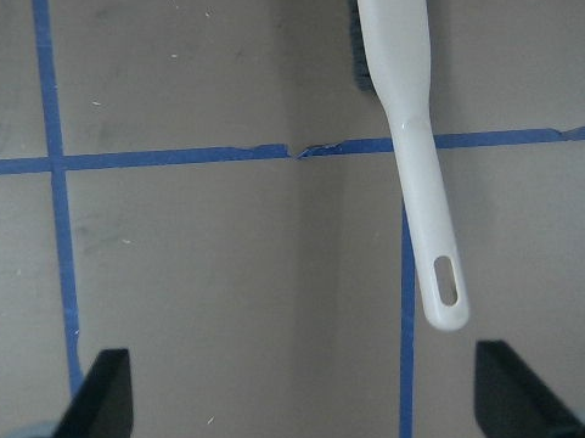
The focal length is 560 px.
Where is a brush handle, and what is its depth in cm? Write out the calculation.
Location: (442, 282)
Edge pixels: (411, 119), (450, 330)
Size in pixels = √((450 − 411)² + (330 − 119)²) = 215 px
True size ≈ 11.9 cm
Depth = focal length × true size / size in pixels = 560 × 11.9 / 215 = 31.0 cm
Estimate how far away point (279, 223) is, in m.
0.389
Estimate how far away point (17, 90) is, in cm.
36.1
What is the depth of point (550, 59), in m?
0.383
